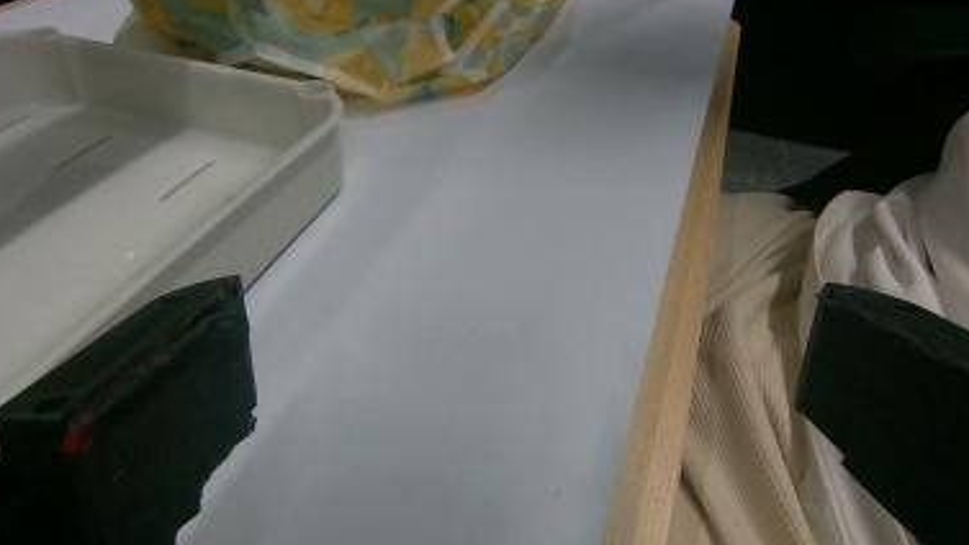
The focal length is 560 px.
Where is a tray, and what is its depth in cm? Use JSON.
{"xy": [183, 152], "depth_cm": 27.1}
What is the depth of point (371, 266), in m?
0.222
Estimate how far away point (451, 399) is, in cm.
17.9
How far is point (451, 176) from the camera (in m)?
0.267
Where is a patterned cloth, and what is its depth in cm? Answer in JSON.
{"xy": [353, 16], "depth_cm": 31.1}
